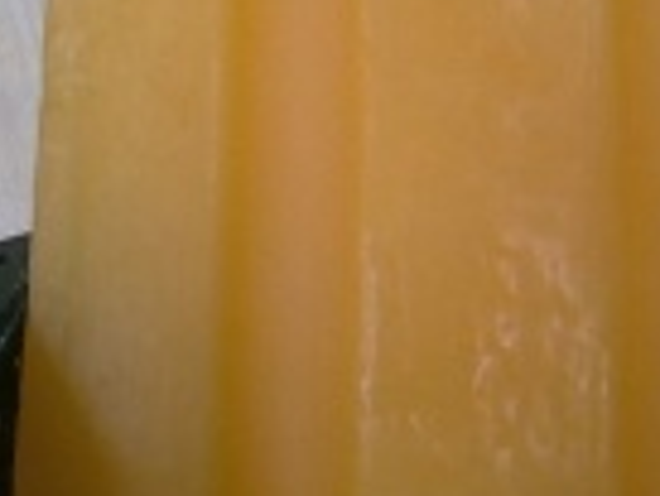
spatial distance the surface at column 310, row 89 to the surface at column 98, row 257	2 centimeters.
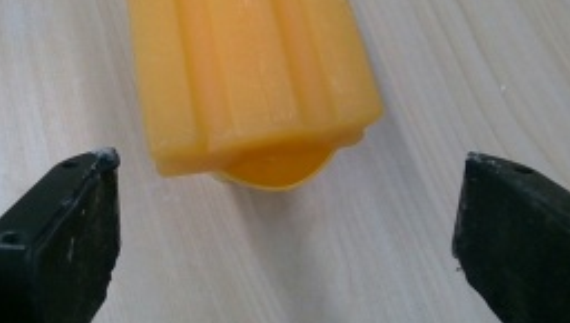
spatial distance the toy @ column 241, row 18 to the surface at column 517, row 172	10 centimeters.
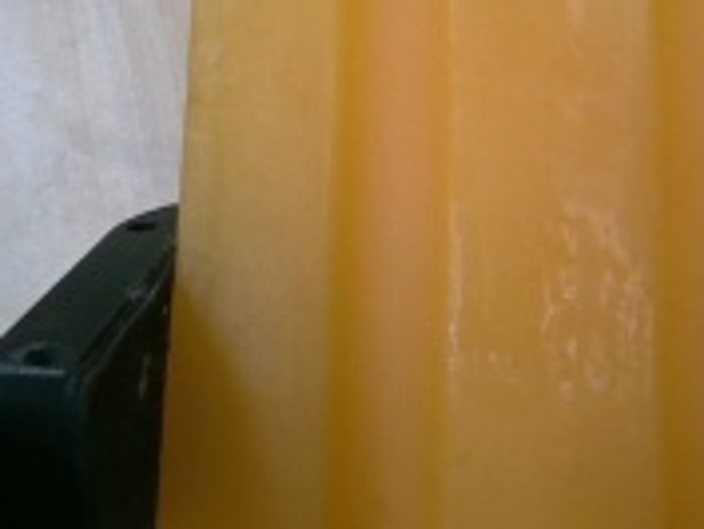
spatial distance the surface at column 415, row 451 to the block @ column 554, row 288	2 centimeters.
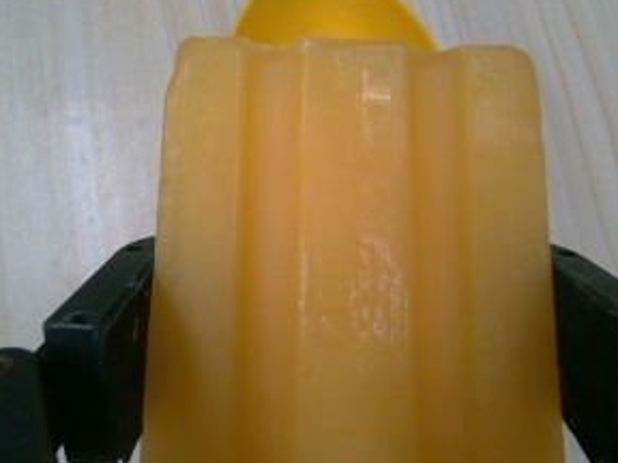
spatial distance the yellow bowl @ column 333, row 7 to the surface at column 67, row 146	13 centimeters.
